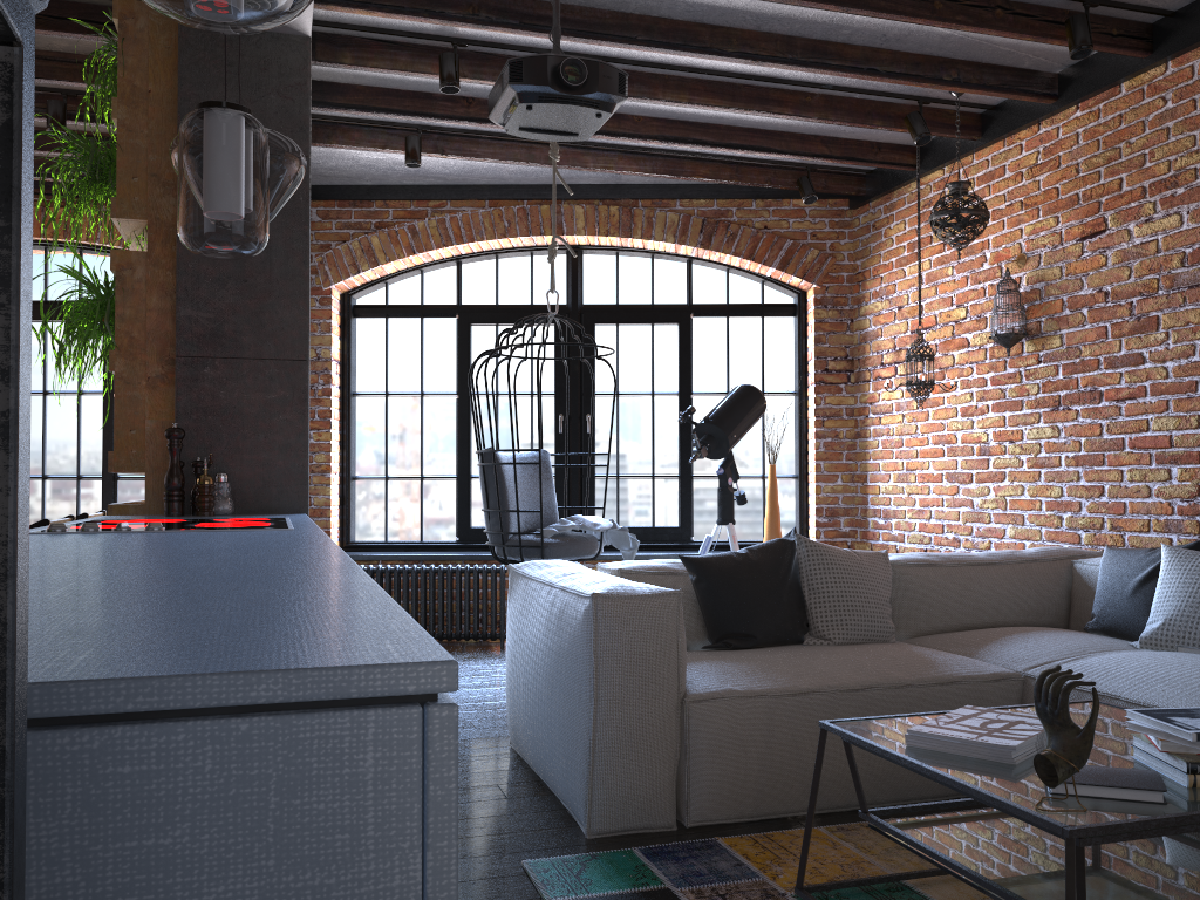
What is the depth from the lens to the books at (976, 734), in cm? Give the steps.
Opposite edges: (908, 727), (1046, 744)
Actual size across the line of sight ≈ 28.5 cm
Size in the image = sqrt((1046 - 908)^2 + (744 - 727)^2) = 139 px
Focal length ≈ 1040 px
Distance from the camera = focal length * actual size / size in the image = 1040 * 28.5 / 139 = 213.2 cm
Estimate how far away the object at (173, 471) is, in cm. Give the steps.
Opposite edges: (174, 424), (174, 516)
Actual size across the line of sight ≈ 28.0 cm
Size in the image = 516 - 424 = 92 px
Distance from the camera = focal length * actual size / size in the image = 1040 * 28.0 / 92 = 316.5 cm
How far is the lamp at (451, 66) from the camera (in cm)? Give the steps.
Opposite edges: (452, 43), (454, 94)
Actual size across the line of sight ≈ 20.6 cm
Size in the image = sqrt((454 - 452)^2 + (94 - 43)^2) = 51 px
Distance from the camera = focal length * actual size / size in the image = 1040 * 20.6 / 51 = 420.1 cm
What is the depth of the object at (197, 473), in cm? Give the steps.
Opposite edges: (197, 457), (196, 515)
Actual size across the line of sight ≈ 17.9 cm
Size in the image = sqrt((197 - 196)^2 + (515 - 457)^2) = 58 px
Distance from the camera = focal length * actual size / size in the image = 1040 * 17.9 / 58 = 321.0 cm
